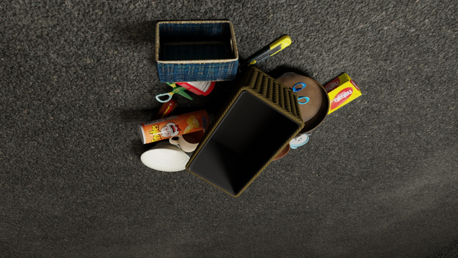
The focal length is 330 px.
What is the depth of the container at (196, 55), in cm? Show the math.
Edges: (155, 51), (238, 51)
True span across the view ≈ 19.9 cm
Span in pixels = 238 − 155 = 83 px
Distance = focal length × true span ÷ span in pixels = 330 × 19.9 ÷ 83 = 79.1 cm
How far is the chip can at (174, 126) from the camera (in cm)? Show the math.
Edges: (139, 135), (209, 118)
True span across the view ≈ 22.0 cm
Span in pixels = √((209 − 139)² + (135 − 118)²) = 72 px
Distance = focal length × true span ÷ span in pixels = 330 × 22.0 ÷ 72 = 100.8 cm
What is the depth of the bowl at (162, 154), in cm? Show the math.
Edges: (140, 157), (189, 157)
True span across the view ≈ 17.7 cm
Span in pixels = 189 − 140 = 49 px
Distance = focal length × true span ÷ span in pixels = 330 × 17.7 ÷ 49 = 119.2 cm
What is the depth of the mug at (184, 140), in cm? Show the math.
Edges: (169, 141), (204, 132)
True span across the view ≈ 12.4 cm
Span in pixels = √((204 − 169)² + (141 − 132)²) = 36 px
Distance = focal length × true span ÷ span in pixels = 330 × 12.4 ÷ 36 = 113.7 cm
